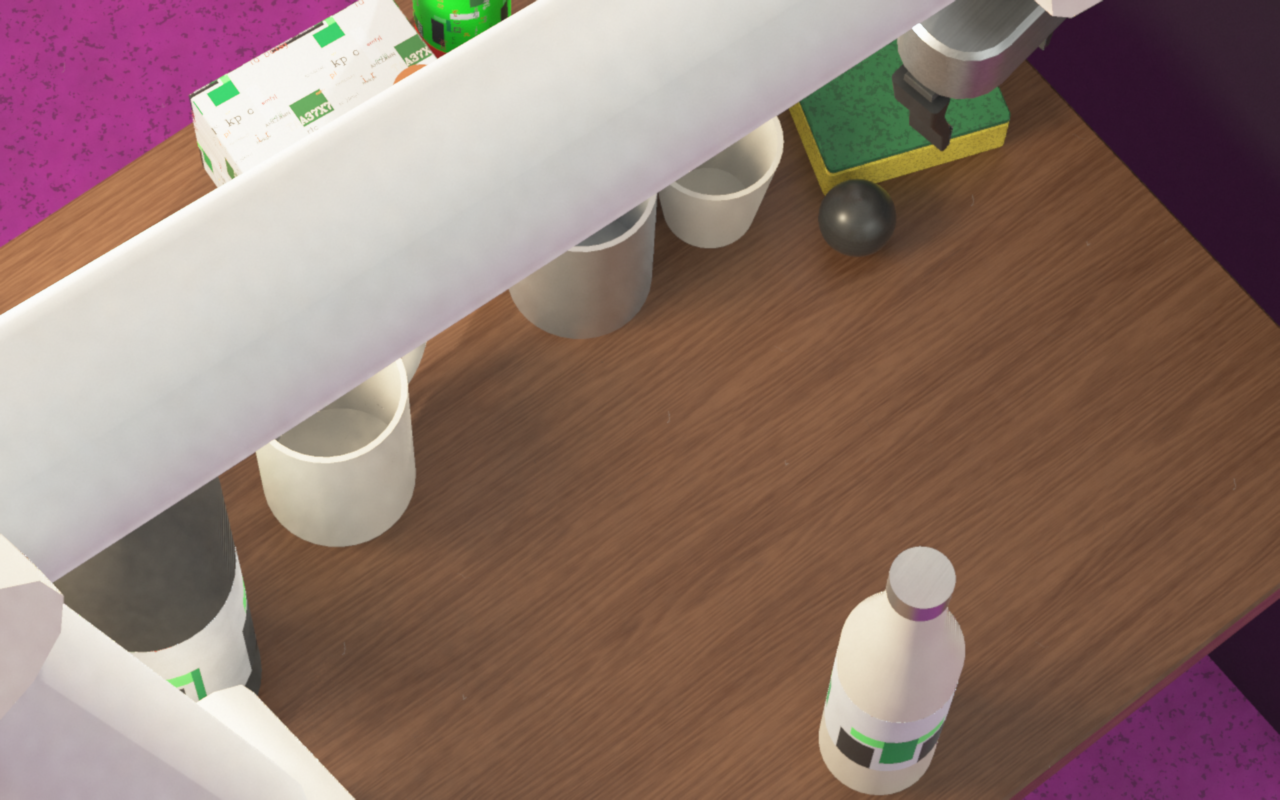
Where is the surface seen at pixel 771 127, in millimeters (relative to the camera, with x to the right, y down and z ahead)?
(70, -146, 1787)

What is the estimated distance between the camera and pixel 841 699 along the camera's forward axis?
63.96 inches

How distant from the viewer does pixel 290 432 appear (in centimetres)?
178.1

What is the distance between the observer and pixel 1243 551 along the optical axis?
177.1cm

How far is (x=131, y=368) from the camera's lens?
1.046 meters

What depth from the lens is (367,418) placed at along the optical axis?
1786 mm

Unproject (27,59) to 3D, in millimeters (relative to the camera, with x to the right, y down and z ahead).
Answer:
(-486, -270, 2652)

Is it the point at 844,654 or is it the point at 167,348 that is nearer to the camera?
the point at 167,348

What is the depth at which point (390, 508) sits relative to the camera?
1.744 metres

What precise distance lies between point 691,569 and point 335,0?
104.5cm

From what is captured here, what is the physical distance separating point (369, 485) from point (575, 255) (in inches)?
6.26

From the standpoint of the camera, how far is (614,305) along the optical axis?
1.786 metres

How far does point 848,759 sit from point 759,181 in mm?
312

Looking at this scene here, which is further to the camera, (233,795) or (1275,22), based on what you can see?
(1275,22)

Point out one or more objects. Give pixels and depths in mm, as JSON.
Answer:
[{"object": "ball", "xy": [857, 217], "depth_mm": 1802}]

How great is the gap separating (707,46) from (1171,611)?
0.674 metres

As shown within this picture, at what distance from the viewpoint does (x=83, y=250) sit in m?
1.827

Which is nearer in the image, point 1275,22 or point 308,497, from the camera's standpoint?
point 308,497
